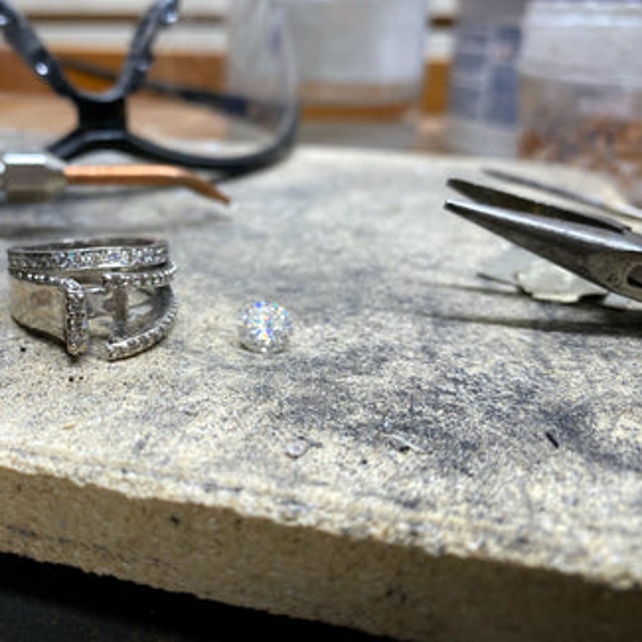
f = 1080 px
What is the direct line distance between the spot at pixel (569, 471) and the silver ring @ (95, 293)?
2.4 in
Estimate depth: the spot at pixel (524, 289).
6.5 in
How far are the spot at pixel (85, 401) and the spot at pixel (524, 289) from each other?
2.9 in
Give the depth of the silver ring @ (95, 293) relative to the camera.
5.5 in
Checking: how far is the spot at pixel (569, 471) from my camera right now?
4.9 in
Give me the depth of the spot at pixel (85, 401).
5.3 in
Camera-to-spot at pixel (459, 534) range?
4.6 in
